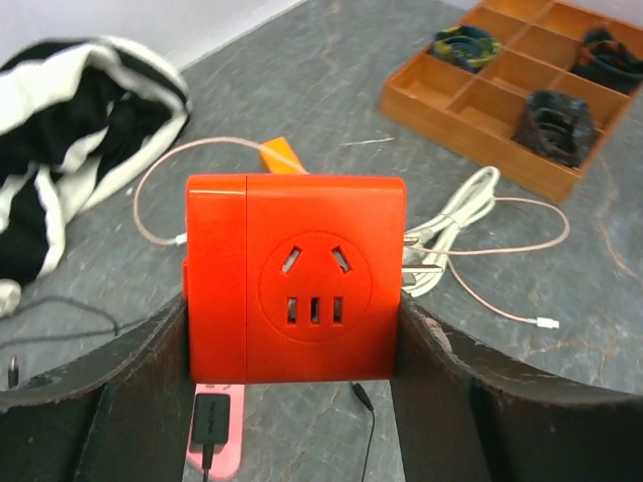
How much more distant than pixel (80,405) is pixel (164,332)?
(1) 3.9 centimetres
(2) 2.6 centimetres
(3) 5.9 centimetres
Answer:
1
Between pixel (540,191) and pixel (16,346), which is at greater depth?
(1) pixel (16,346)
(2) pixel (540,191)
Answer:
2
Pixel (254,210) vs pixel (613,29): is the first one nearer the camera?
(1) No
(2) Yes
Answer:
2
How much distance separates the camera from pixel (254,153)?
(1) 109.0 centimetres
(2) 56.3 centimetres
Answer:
2
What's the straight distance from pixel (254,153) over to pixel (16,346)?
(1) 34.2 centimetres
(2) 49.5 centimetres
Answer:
1
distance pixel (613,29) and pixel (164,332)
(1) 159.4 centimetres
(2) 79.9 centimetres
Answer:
2
